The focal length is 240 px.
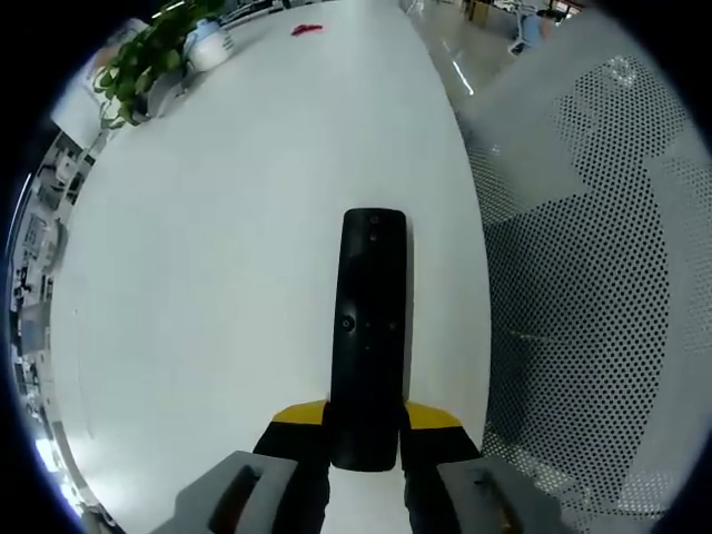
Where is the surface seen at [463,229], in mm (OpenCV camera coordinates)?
(63, -37, 144)

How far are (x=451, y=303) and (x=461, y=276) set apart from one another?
18mm

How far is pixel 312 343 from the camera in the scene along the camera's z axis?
134 millimetres

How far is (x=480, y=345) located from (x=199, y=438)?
0.219 metres

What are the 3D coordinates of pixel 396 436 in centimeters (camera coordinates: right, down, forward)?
(1.4, 7.4, 9.9)

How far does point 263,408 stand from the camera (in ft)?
0.414

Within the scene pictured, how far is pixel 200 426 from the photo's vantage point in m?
0.123

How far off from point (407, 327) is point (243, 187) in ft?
0.548

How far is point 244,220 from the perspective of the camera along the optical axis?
15.4cm

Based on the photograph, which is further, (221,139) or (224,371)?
(221,139)

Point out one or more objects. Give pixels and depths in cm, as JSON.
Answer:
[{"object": "white table", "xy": [223, 256], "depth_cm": 14.9}, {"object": "long black remote control", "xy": [368, 334], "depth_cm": 11.0}]

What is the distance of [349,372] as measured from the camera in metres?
0.107

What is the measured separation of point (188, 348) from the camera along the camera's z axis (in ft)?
0.446

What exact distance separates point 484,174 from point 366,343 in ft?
0.530

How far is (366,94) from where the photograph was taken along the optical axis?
181mm

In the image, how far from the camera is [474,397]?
122 millimetres

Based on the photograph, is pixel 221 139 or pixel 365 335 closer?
pixel 365 335
